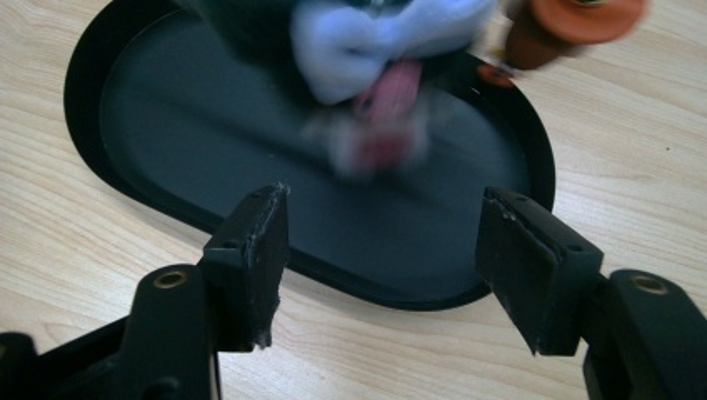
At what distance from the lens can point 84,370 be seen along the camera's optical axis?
0.199 feet

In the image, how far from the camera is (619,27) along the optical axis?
0.117 meters

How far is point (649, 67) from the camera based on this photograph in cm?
24.1

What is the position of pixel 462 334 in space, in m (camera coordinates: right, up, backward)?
(0.064, -0.079, -0.212)

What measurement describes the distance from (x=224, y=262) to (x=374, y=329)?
0.535 ft

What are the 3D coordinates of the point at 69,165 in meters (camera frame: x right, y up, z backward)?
(-0.189, 0.023, -0.239)

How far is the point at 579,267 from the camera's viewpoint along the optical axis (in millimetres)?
69

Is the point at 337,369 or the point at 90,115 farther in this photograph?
the point at 90,115

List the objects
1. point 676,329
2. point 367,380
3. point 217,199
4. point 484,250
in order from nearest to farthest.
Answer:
point 676,329
point 484,250
point 367,380
point 217,199

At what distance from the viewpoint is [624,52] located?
0.799 ft

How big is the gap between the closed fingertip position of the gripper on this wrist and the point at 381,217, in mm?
113

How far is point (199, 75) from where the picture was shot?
0.808ft

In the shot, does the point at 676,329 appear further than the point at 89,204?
No

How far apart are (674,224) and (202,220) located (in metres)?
0.291

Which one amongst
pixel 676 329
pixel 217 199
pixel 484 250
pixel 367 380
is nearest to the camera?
pixel 676 329

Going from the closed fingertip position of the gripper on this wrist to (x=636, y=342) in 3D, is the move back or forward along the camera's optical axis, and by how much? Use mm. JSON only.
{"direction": "back", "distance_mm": 58}

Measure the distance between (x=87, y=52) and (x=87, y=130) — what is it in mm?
50

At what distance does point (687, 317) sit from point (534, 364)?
0.576ft

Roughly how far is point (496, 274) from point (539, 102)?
18.8 centimetres

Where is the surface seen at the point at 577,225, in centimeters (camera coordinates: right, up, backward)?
(13.9, -1.6, -22.2)

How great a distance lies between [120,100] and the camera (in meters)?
0.246

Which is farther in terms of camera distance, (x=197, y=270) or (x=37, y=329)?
(x=37, y=329)

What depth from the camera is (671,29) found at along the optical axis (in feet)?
0.806

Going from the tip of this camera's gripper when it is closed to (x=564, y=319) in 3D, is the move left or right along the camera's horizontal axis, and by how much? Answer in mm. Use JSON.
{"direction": "right", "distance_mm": 34}

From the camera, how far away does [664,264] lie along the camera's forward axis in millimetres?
216

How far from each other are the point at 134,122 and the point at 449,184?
0.212m

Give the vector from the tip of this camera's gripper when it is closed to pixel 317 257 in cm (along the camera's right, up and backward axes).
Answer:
(-3.0, -2.9, -11.0)
